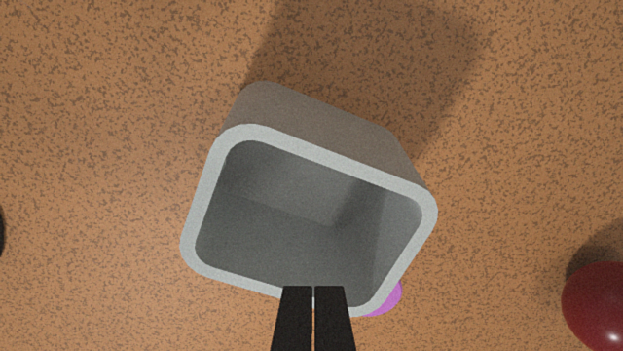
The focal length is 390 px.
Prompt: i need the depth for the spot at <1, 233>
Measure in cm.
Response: 25.3

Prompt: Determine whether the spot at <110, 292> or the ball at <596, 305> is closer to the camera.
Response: ball at <596, 305>

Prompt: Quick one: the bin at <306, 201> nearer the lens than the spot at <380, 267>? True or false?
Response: False.

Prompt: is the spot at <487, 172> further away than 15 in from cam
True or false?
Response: False.

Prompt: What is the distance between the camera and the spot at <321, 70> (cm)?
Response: 21.7

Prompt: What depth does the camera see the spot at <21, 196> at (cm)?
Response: 24.6

